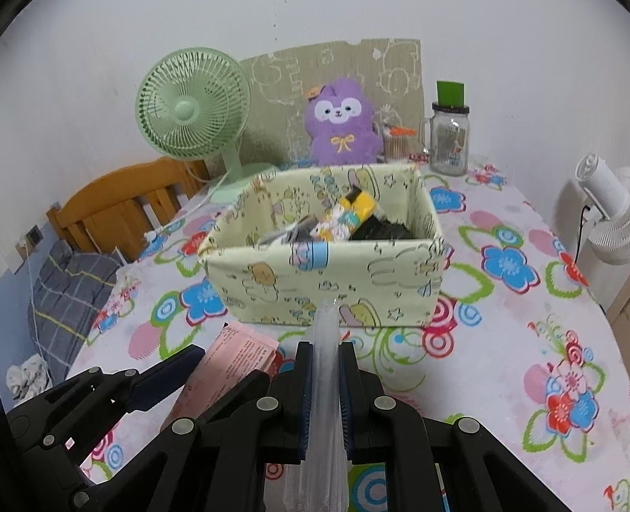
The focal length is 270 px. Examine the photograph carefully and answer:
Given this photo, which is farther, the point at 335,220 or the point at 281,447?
the point at 335,220

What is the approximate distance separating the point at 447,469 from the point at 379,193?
28.8 cm

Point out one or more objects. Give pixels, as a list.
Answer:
- white fan (616, 214)

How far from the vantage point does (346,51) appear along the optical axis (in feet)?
1.508

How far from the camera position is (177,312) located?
30.6 centimetres

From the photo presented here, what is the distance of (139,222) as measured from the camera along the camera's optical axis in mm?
790

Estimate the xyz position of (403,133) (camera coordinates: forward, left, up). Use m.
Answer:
(0.462, -0.165, 0.238)

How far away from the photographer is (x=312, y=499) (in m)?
0.066

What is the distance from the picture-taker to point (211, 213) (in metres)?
0.506

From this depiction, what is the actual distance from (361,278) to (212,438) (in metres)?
0.155

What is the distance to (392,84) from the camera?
0.492 meters

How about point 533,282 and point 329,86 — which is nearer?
point 533,282

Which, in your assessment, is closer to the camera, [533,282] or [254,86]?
[533,282]

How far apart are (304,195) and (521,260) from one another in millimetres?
286

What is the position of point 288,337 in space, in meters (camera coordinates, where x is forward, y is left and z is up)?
(0.249, 0.025, -0.077)

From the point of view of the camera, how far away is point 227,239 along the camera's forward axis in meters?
0.250

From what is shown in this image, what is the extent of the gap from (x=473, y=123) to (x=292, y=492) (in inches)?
27.68

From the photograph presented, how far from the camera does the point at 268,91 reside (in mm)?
540
